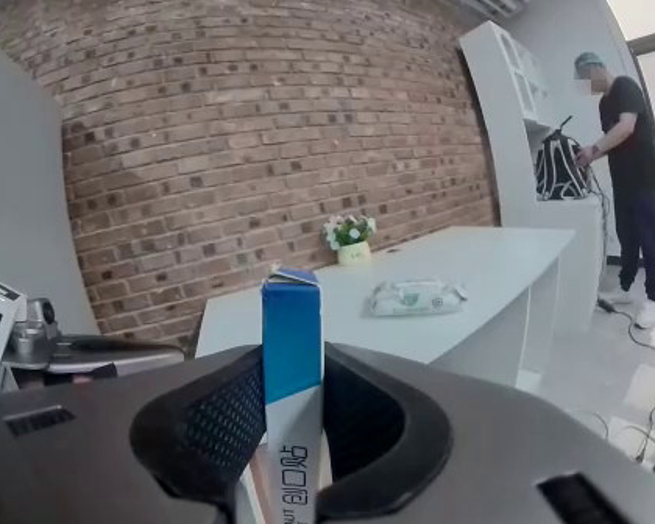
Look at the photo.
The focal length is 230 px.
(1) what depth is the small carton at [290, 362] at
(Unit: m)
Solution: 0.089 meters
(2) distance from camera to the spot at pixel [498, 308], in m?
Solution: 0.411 meters
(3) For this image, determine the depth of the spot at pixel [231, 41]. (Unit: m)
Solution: 0.606 meters
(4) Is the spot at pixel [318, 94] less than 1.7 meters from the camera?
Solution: yes
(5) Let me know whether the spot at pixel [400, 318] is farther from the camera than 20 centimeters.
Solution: yes
